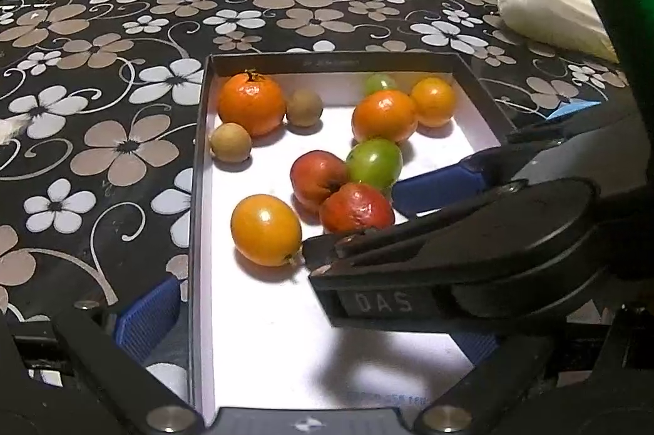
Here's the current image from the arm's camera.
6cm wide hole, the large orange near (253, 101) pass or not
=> yep
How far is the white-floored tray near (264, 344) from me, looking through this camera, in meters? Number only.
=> 0.191
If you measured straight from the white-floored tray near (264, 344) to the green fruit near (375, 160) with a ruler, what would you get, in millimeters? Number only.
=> 112
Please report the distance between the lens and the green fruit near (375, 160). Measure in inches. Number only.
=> 9.7
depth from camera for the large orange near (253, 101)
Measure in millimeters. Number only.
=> 277
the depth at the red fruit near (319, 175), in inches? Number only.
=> 9.2
